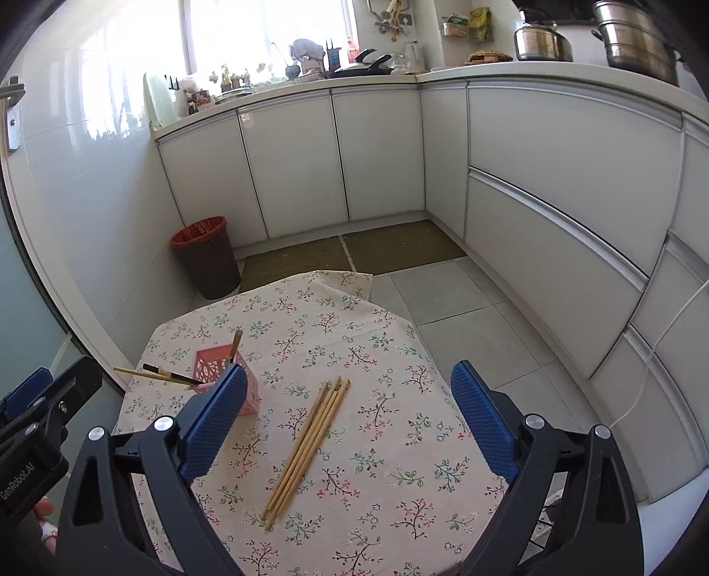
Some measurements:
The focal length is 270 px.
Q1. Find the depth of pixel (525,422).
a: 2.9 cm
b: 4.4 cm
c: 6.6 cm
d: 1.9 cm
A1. c: 6.6 cm

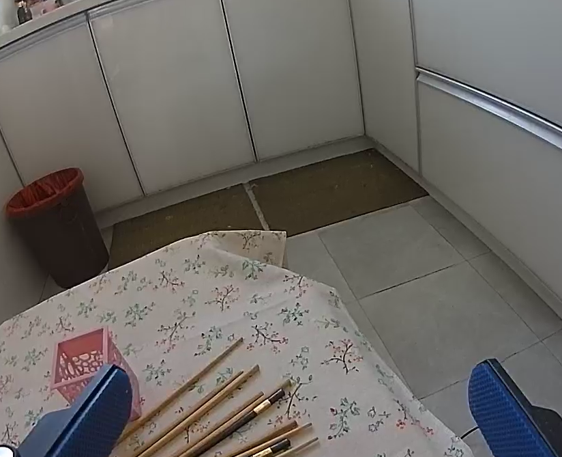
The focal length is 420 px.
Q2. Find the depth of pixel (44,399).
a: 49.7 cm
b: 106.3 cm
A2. a: 49.7 cm

